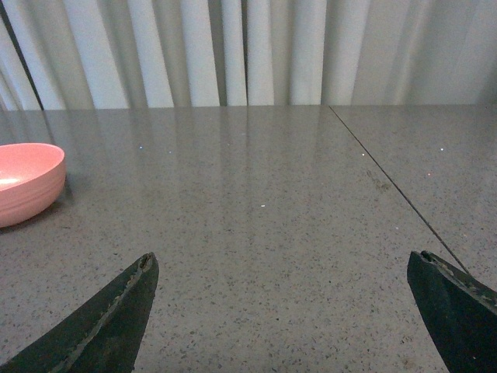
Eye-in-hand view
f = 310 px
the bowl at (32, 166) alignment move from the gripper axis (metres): 0.278 left, 0.095 down
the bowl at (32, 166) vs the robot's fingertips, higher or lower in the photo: higher
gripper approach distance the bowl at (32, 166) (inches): 10.5
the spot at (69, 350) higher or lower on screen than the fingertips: lower
